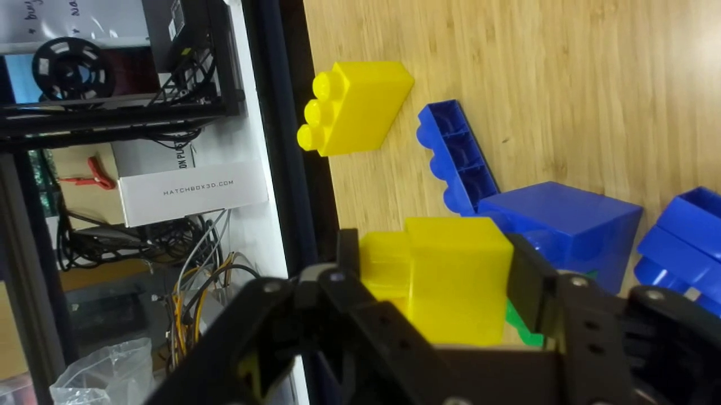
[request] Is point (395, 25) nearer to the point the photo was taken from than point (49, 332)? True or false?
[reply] True
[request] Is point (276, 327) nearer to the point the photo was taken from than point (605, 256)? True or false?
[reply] True
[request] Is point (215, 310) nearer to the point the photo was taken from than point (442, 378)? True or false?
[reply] False
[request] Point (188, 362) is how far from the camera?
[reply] 9 cm from the camera.
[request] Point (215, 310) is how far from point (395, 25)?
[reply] Looks like 63 cm.
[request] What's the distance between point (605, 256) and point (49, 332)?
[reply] Best guess: 123 cm.
